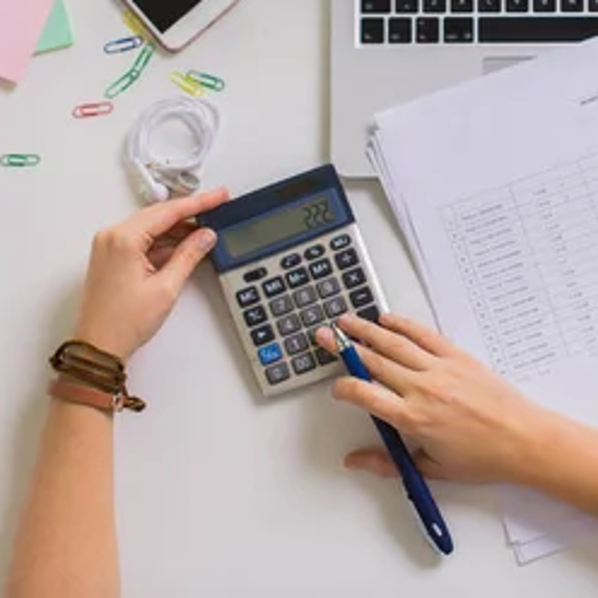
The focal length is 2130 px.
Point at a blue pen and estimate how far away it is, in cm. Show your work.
Location: (401, 459)
Edge pixels: (333, 324), (449, 553)
Apparent size = sqrt((449 - 333)**2 + (553 - 324)**2) = 257 px
Actual size ~ 16.4 cm
Depth = focal length * actual size / apparent size = 2130 * 16.4 / 257 = 135.9 cm
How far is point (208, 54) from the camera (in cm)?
144.0
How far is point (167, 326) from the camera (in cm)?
140.7
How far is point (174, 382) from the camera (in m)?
1.40
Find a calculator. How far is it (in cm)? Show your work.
Location: (292, 276)
Edge pixels: (292, 177), (292, 389)
Apparent size = 389 - 177 = 212 px
Actual size ~ 14.0 cm
Depth = focal length * actual size / apparent size = 2130 * 14.0 / 212 = 140.7 cm
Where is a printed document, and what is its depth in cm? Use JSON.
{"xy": [594, 259], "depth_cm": 141.1}
